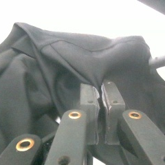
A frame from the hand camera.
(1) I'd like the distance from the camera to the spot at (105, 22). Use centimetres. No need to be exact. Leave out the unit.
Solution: 27
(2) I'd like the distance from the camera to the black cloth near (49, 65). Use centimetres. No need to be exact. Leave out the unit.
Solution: 16
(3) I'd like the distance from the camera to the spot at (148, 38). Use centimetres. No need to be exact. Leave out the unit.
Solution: 28
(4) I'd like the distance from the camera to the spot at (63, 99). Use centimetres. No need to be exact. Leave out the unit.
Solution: 16
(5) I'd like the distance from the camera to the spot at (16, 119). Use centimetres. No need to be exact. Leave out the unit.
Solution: 13
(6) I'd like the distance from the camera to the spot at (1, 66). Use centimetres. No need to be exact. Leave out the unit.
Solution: 16
